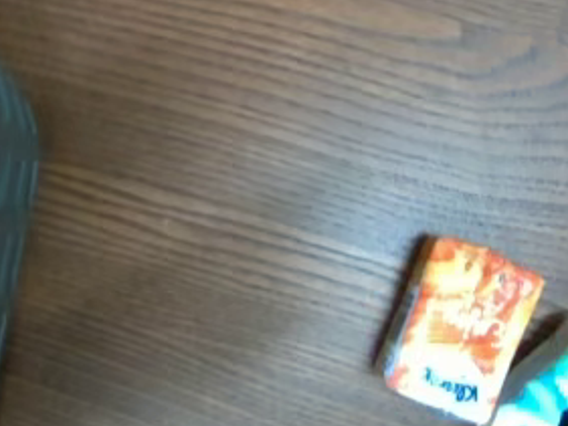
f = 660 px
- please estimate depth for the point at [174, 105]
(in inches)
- 13.0 in.
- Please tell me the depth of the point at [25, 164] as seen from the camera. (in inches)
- 11.6 in.
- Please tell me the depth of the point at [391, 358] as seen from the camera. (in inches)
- 12.4 in.
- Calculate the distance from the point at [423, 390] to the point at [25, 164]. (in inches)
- 8.4 in.
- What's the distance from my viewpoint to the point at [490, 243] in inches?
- 13.3 in.
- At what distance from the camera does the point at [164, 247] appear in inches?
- 13.0 in.
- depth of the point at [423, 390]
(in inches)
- 12.3 in.
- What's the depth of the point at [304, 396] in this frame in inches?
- 13.2 in.
